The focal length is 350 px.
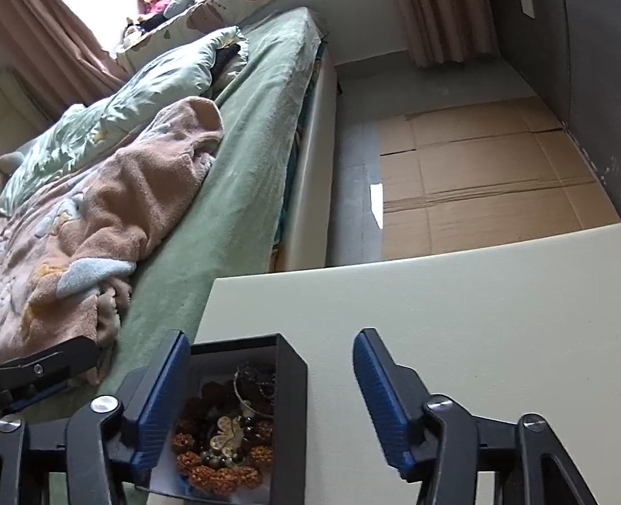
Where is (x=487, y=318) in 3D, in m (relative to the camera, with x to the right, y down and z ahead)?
(0.132, 0.048, 0.229)

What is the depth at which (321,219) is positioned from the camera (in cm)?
77.7

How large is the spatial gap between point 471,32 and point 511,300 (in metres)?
1.467

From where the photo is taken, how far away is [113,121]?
733 mm

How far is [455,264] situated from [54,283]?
16.57 inches

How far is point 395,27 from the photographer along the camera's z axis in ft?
4.262

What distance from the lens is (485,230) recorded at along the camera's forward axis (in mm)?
780

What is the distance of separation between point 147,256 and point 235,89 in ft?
1.676

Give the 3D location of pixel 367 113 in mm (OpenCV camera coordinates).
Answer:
(238, -552, 1292)

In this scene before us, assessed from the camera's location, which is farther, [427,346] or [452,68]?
[452,68]

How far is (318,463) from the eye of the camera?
0.206 metres

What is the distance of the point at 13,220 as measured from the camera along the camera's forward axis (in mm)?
808

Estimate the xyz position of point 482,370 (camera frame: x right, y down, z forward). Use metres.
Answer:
(0.121, 0.080, 0.207)

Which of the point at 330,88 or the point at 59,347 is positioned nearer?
the point at 59,347

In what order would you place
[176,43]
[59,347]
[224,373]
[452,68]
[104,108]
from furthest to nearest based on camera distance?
[176,43], [452,68], [104,108], [224,373], [59,347]

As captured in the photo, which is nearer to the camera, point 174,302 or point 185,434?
point 185,434

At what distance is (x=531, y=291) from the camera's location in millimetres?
225

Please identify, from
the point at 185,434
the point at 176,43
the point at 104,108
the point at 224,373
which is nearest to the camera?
the point at 185,434

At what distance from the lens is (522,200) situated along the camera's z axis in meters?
0.785

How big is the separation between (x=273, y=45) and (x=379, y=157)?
492 mm

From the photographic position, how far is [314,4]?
4.104 feet

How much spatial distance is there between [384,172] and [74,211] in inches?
34.13

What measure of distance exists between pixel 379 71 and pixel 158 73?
1105mm
